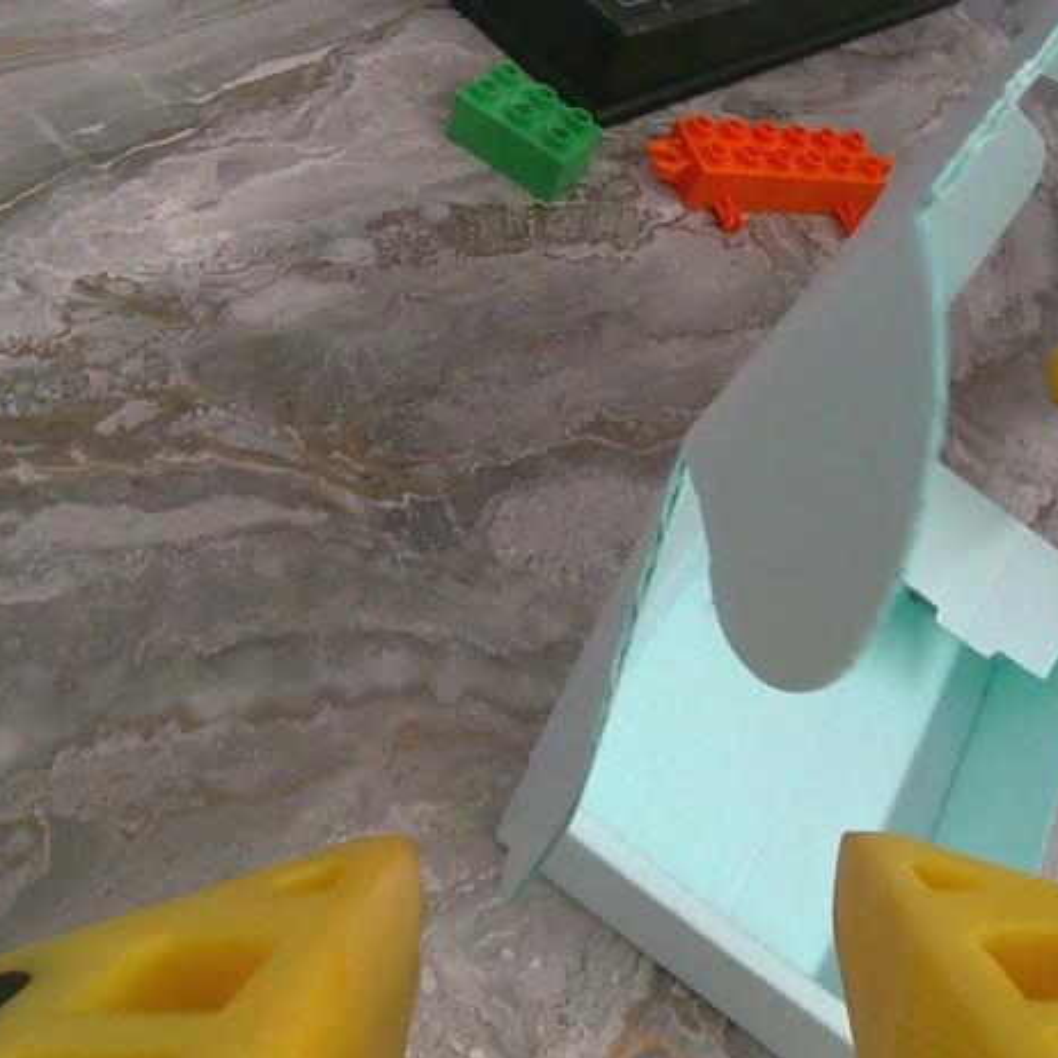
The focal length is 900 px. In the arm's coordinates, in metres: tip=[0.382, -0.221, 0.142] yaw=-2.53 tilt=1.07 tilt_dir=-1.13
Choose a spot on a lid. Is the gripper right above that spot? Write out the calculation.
Lid: at (832, 459)
Spot straight below the gripper: (453, 1023)
Offset right in the picture ≈ 0.005 m
Offset up in the picture ≈ 0.027 m
Picture right, in the arm's axes = (cos(yaw), sin(yaw)) = (cos(-2.53), sin(-2.53)) = (-0.819, -0.574)
Picture up, in the arm's axes = (-sin(yaw), cos(yaw)) = (0.574, -0.819)
Move = offset right × picture right + offset up × picture up = 0.005 × (-0.819, -0.574) + 0.027 × (0.574, -0.819) = (0.011, -0.025) m
Target = tip + move = (0.382, -0.221) + (0.011, -0.025) = (0.393, -0.246) m
Length of the move = √(0.011² + (-0.025)²) = 0.027 m
Lined up (within 0.02 m)? 0.027 ≥ 0.02, so no
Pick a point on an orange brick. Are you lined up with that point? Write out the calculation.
Orange brick: at (775, 168)
Spot straight below the gripper: (453, 1023)
Offset right in the picture ≈ 0.093 m
Offset up in the picture ≈ 0.314 m
Picture right, in the arm's axes = (cos(yaw), sin(yaw)) = (cos(-2.53), sin(-2.53)) = (-0.819, -0.574)
Picture up, in the arm's axes = (-sin(yaw), cos(yaw)) = (0.574, -0.819)
Move = offset right × picture right + offset up × picture up = 0.093 × (-0.819, -0.574) + 0.314 × (0.574, -0.819) = (0.104, -0.311) m
Target = tip + move = (0.382, -0.221) + (0.104, -0.311) = (0.486, -0.532) m
Length of the move = √(0.104² + (-0.311)²) = 0.328 m
Lined up (within 0.02 m)? 0.328 ≥ 0.02, so no
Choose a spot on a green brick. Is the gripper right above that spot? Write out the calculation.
Green brick: at (523, 127)
Spot straight below the gripper: (453, 1023)
Offset right in the picture ≈ -0.010 m (measured in the arm's xy plane; from this camera angle, the point appears right of the landing spot)
Offset up in the picture ≈ 0.287 m
Picture right, in the arm's axes = (cos(yaw), sin(yaw)) = (cos(-2.53), sin(-2.53)) = (-0.819, -0.574)
Picture up, in the arm's axes = (-sin(yaw), cos(yaw)) = (0.574, -0.819)
Move = offset right × picture right + offset up × picture up = -0.010 × (-0.819, -0.574) + 0.287 × (0.574, -0.819) = (0.173, -0.229) m
Target = tip + move = (0.382, -0.221) + (0.173, -0.229) = (0.555, -0.450) m
Length of the move = √(0.173² + (-0.229)²) = 0.287 m
Lined up (within 0.02 m)? 0.287 ≥ 0.02, so no
